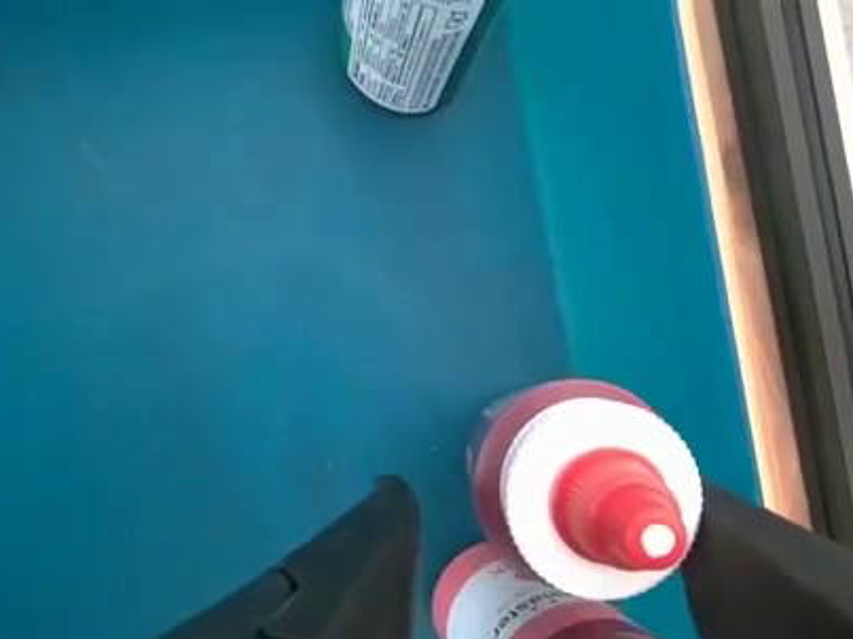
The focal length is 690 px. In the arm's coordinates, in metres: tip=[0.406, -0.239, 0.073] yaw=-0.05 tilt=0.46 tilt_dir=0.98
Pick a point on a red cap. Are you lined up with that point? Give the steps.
Red cap: pixel (614, 506)
Spot straight below the gripper: (549, 502)
Offset right in the picture ≈ 0.001 m
Offset up in the picture ≈ 0.003 m
Picture right, in the arm's axes = (cos(yaw), sin(yaw)) = (cos(-0.05), sin(-0.05)) = (0.999, -0.050)
Picture up, in the arm's axes = (-sin(yaw), cos(yaw)) = (0.050, 0.999)
Move = offset right · picture right + offset up · picture up = 0.001 · (0.999, -0.050) + 0.003 · (0.050, 0.999) = (0.001, 0.003) m
New position = tip + move = (0.406, -0.239) + (0.001, 0.003) = (0.407, -0.236) m
Distance to move = √(0.001² + 0.003²) = 0.003 m
Lined up (within 0.02 m)? 0.003 < 0.02, so yes
